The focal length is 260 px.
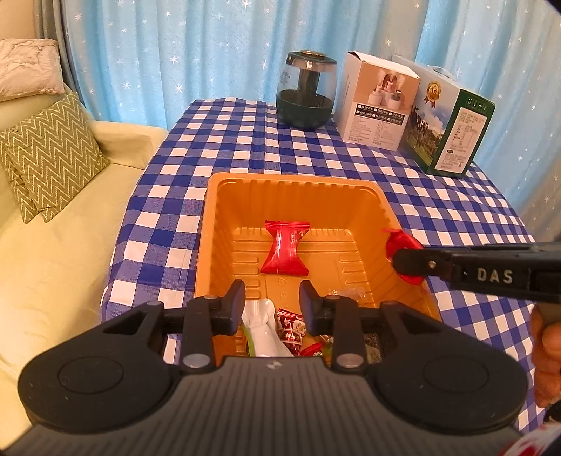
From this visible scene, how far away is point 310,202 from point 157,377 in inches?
11.24

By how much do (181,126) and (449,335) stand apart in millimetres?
558

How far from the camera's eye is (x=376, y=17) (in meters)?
0.54

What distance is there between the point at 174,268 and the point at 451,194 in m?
0.51

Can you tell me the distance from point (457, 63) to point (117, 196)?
119.2cm

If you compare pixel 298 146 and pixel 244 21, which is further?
pixel 244 21

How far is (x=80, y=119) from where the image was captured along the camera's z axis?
0.78m

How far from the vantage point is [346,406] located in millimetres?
44

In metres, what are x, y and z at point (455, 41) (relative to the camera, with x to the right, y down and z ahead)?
(0.526, -0.522, 0.482)

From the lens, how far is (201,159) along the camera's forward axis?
1.391 feet

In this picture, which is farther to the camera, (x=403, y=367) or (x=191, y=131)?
(x=191, y=131)

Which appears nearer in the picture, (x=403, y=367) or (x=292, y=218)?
(x=403, y=367)

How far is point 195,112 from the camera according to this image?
55.9cm

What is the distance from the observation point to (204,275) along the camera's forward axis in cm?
20.5

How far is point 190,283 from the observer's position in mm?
266

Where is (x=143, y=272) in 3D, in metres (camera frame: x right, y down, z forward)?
(-0.146, 0.056, 0.265)

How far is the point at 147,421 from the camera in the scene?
37 millimetres

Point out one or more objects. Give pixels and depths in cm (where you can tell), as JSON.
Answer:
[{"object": "white carton", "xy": [379, 100], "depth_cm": 45.6}, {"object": "green zigzag cushion", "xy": [52, 154], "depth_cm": 66.8}, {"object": "green printed carton", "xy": [452, 135], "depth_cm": 41.4}, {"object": "dark green glass jar", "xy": [305, 91]}, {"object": "pale yellow sofa", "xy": [52, 263], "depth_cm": 58.6}]
